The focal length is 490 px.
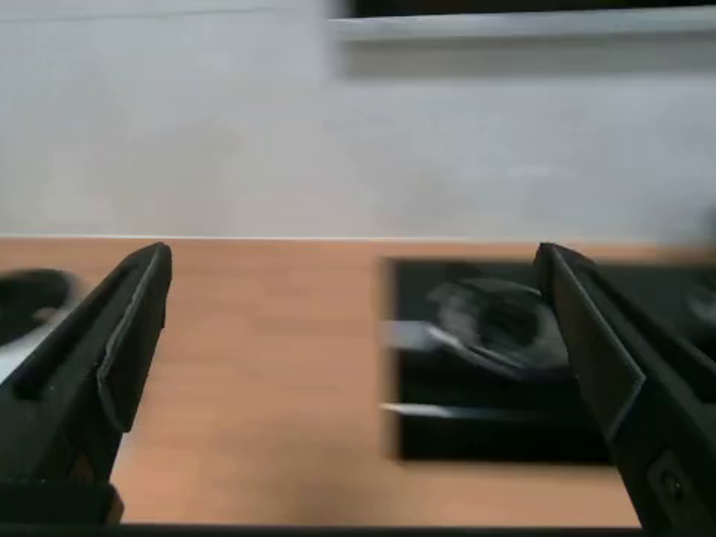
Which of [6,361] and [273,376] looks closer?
[6,361]

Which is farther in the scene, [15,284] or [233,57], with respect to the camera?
[233,57]

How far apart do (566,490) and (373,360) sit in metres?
0.26

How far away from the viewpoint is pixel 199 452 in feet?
1.72

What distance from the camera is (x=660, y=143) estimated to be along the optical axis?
835 mm

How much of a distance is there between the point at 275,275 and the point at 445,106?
1.289 ft

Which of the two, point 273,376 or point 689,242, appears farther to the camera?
point 689,242

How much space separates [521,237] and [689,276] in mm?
264

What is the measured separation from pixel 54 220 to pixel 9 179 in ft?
0.35

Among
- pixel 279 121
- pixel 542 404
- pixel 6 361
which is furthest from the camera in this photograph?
pixel 279 121

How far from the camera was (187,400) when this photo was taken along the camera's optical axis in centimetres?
58.7

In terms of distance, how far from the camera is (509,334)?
2.202 ft

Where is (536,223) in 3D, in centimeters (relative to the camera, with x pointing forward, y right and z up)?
(91.4, 32.4, 8.3)

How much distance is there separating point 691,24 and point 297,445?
72.7 cm

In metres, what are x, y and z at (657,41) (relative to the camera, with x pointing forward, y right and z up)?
(0.749, 0.442, 0.338)

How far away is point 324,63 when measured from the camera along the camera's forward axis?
755 mm

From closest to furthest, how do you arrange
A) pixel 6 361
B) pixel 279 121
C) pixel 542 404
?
1. pixel 6 361
2. pixel 542 404
3. pixel 279 121

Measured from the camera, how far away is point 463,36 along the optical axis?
0.68 m

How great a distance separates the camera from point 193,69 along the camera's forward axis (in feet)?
2.50

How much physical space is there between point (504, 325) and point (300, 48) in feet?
1.69

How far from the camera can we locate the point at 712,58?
76.5 cm

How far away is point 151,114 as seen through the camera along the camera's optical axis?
0.80m

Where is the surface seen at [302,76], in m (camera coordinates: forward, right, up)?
(0.767, -0.090, 0.306)
